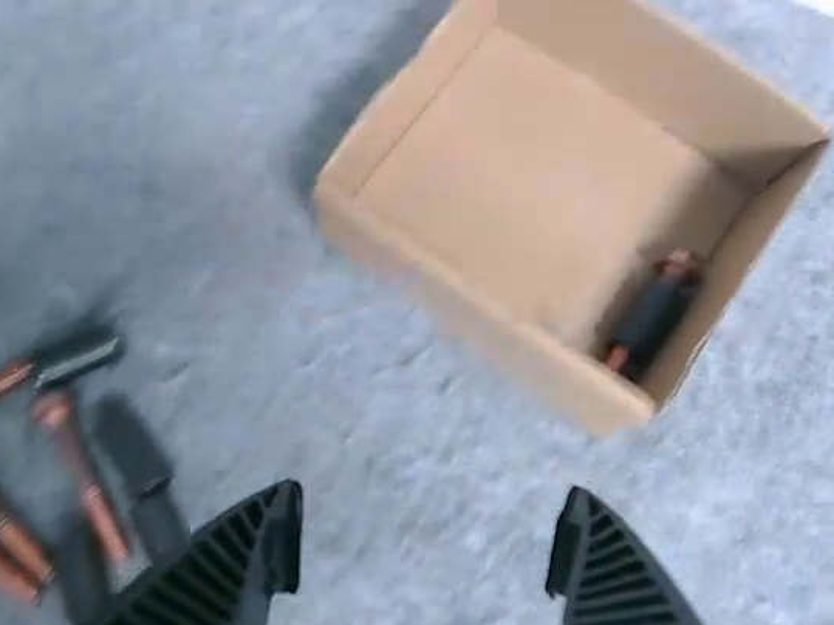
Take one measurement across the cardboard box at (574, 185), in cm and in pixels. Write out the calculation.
True size ≈ 15.5 cm
Endpoints: (405, 67), (732, 295)
Size in pixels = √((732 - 405)² + (295 - 67)²) = 399 px
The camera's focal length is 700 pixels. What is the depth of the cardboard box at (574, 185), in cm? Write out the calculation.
Distance = focal length × true size / size in pixels = 700 × 15.5 / 399 = 27.2 cm
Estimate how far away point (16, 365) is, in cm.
28.5
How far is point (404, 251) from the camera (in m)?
0.26
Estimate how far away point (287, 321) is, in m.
0.30
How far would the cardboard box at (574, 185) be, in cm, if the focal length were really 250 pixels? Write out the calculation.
Distance = focal length × true size / size in pixels = 250 × 15.5 / 399 = 9.7 cm
